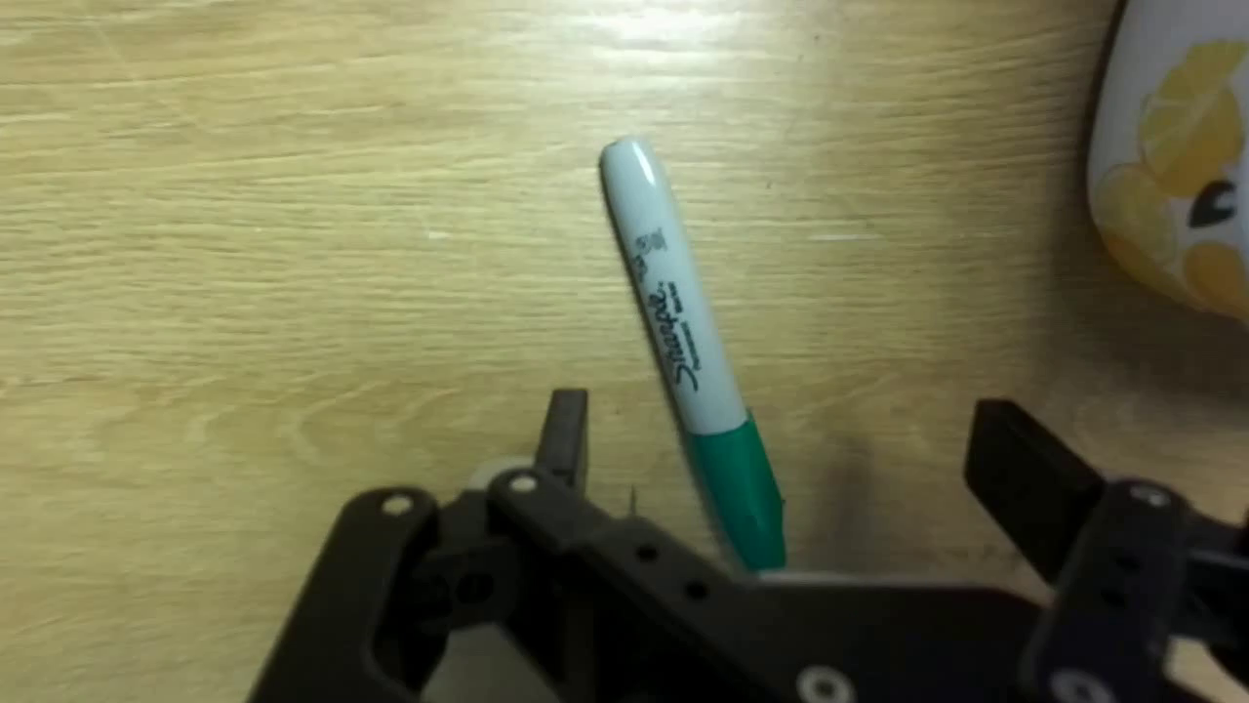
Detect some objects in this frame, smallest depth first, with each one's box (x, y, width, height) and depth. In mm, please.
- white lemon-print container: [1088, 0, 161, 320]; 179 mm
- green sharpie marker: [600, 139, 186, 431]; 213 mm

